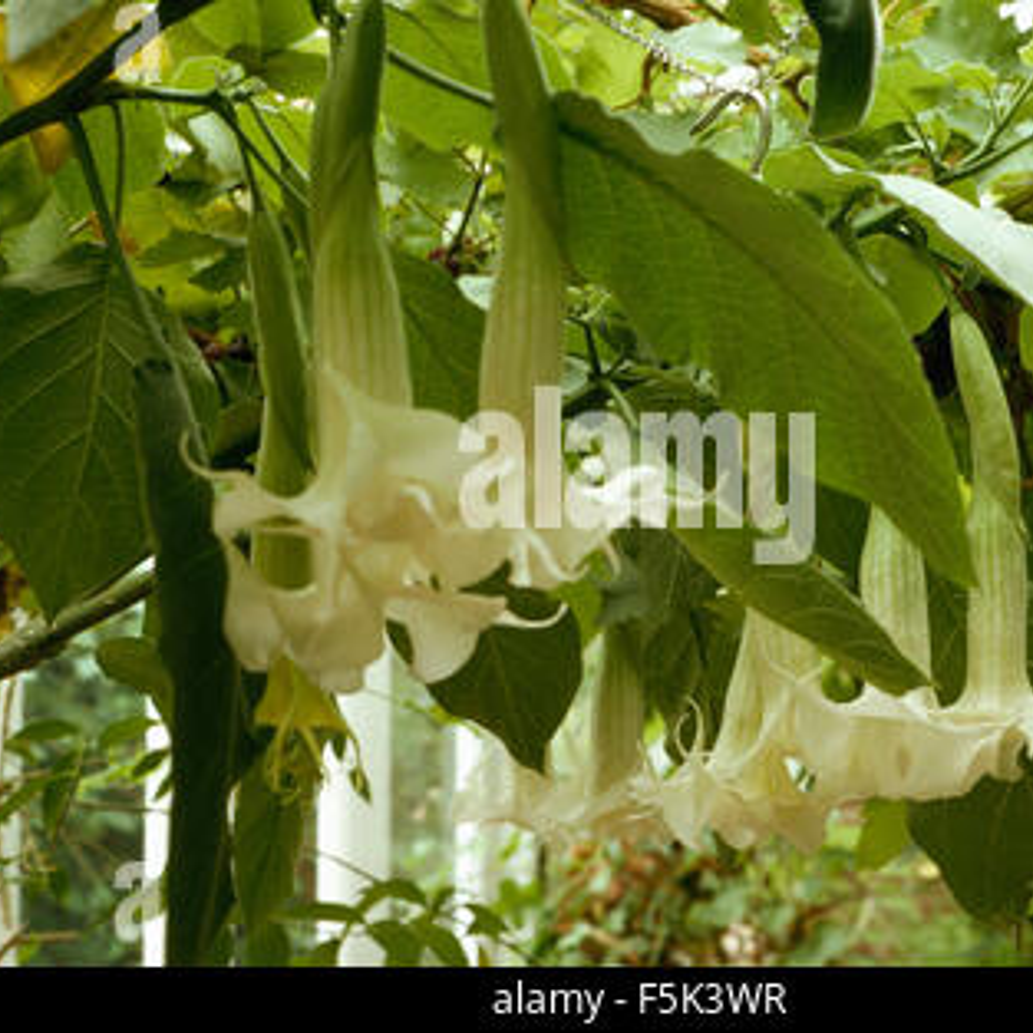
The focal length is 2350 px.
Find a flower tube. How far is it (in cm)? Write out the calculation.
Position in the image: (995, 645)
Edges: (929, 797), (978, 328)
Size in pixels = √((978 - 929)² + (797 - 328)²) = 472 px
Physical size ≈ 23.5 cm
Depth = focal length · physical size / size in pixels = 2350 · 23.5 / 472 = 117.0 cm
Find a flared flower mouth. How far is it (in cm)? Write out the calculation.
Position in the image: (367, 549)
Edges: (308, 671), (433, 410)
Size in pixels = √((433 - 308)² + (671 - 410)²) = 289 px
Physical size ≈ 11.4 cm
Depth = focal length · physical size / size in pixels = 2350 · 11.4 / 289 = 92.7 cm
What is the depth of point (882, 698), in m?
1.147
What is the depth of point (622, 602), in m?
1.322
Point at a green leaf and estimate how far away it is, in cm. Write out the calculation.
Position in the image: (189, 671)
Edges: (163, 361), (209, 955)
Size in pixels = √((209 - 163)² + (955 - 361)²) = 596 px
Physical size ≈ 25.5 cm
Depth = focal length · physical size / size in pixels = 2350 · 25.5 / 596 = 100.5 cm
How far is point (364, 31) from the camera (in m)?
1.006
